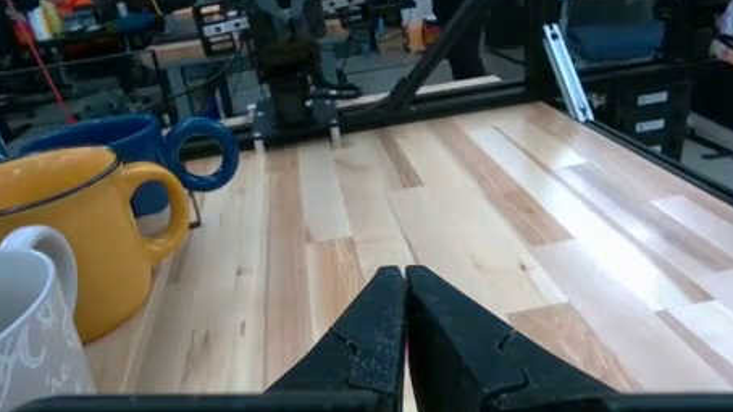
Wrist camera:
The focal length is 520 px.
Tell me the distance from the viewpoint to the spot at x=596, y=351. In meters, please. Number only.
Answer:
0.329
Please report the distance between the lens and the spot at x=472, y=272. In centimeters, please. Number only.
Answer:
41.9
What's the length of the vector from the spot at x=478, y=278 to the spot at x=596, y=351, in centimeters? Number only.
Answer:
10.5
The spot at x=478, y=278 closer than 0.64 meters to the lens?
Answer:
Yes.
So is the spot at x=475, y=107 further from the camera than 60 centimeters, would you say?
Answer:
Yes.
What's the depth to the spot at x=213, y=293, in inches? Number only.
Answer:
17.1
